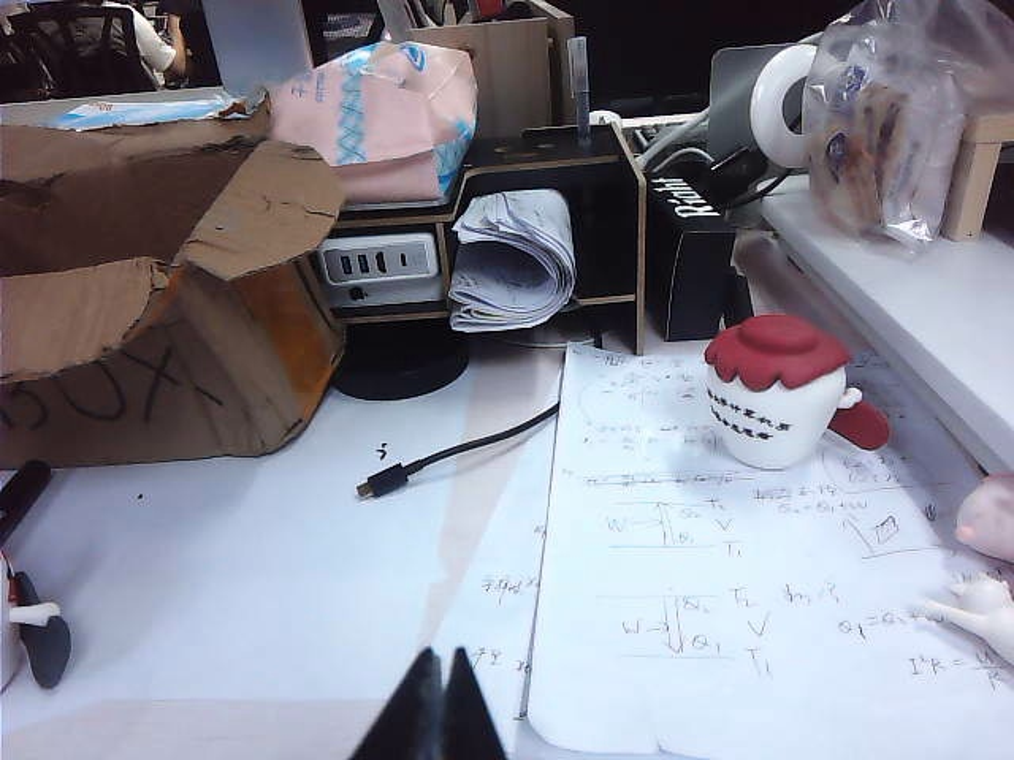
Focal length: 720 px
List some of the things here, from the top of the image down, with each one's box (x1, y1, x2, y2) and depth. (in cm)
- clear plastic bag: [803, 0, 1014, 245]; 45.2 cm
- pink tissue pack: [271, 43, 477, 204]; 43.2 cm
- white tape roll: [749, 44, 816, 168]; 55.2 cm
- cardboard box: [0, 114, 344, 467]; 30.7 cm
- black desk organizer: [333, 125, 646, 353]; 55.2 cm
- black box: [646, 176, 735, 340]; 47.5 cm
- white power strip: [317, 233, 444, 307]; 47.3 cm
- red and white figurine: [705, 314, 890, 469]; 34.2 cm
- white paper sheet: [529, 347, 1014, 760]; 30.1 cm
- black USB cable: [356, 404, 559, 497]; 37.9 cm
- white paper sheet: [433, 424, 555, 754]; 30.2 cm

